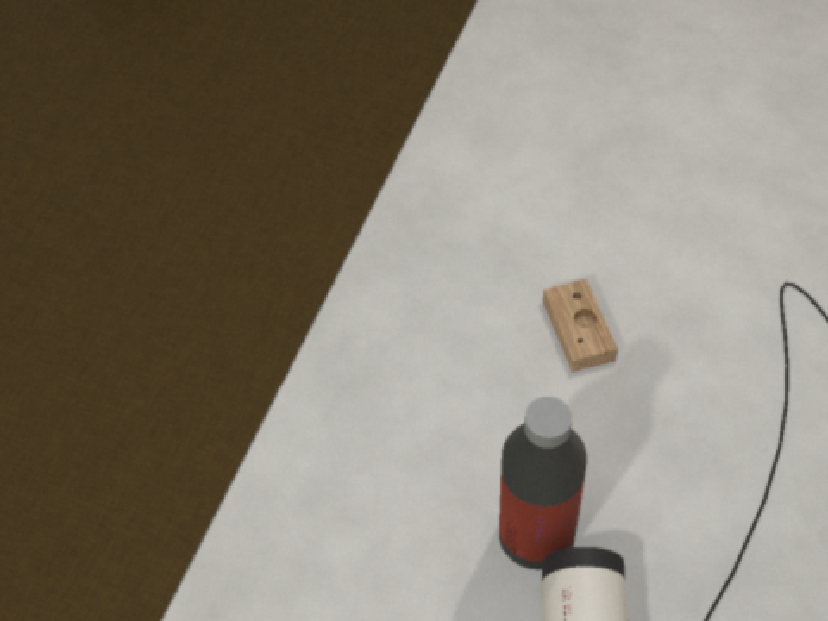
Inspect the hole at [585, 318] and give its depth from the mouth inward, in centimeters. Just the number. 1.0
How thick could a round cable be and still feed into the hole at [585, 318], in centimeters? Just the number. 1.9
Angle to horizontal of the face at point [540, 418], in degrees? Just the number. 0
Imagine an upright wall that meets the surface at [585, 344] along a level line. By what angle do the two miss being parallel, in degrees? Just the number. 88
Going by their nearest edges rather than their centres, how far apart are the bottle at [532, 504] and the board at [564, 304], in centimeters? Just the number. 11.6
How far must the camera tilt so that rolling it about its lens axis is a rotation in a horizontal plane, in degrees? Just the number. 35
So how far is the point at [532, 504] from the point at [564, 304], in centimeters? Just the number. 24.0
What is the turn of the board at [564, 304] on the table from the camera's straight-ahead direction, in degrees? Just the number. 13
